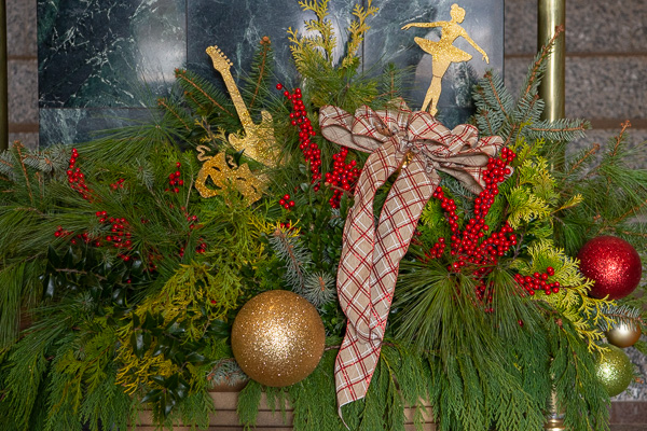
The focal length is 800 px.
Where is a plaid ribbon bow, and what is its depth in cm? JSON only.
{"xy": [395, 216], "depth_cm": 125.6}
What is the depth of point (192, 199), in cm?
135.6
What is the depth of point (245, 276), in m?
1.252
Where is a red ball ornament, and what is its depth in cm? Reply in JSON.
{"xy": [610, 266], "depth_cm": 128.7}
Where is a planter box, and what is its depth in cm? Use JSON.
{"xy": [263, 417], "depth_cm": 123.3}
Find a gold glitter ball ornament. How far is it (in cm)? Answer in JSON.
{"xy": [278, 338], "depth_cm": 115.8}
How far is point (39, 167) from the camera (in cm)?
139.1
